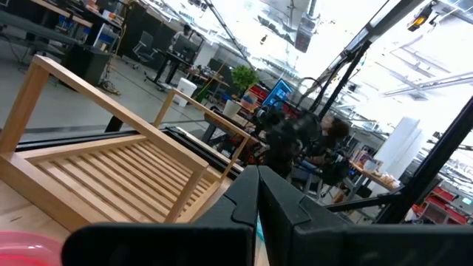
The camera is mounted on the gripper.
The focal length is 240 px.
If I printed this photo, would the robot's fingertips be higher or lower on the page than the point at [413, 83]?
Lower.
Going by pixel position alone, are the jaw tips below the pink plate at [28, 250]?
No.
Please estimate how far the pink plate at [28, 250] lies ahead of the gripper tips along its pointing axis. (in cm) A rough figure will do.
9 centimeters.
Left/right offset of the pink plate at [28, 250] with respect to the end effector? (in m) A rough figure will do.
Left: 0.23 meters.
